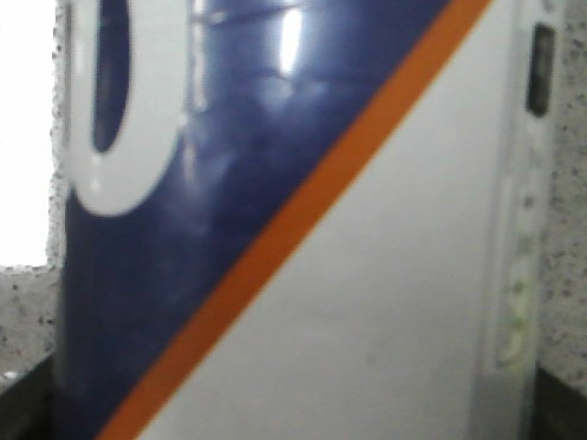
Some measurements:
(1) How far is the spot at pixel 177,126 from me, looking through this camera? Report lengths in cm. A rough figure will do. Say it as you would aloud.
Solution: Six centimetres
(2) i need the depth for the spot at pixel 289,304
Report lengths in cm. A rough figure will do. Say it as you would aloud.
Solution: Six centimetres
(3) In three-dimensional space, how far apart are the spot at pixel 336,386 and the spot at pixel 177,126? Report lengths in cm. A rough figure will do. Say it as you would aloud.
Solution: Three centimetres
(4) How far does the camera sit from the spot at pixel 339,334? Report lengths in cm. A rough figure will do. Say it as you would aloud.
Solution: Six centimetres
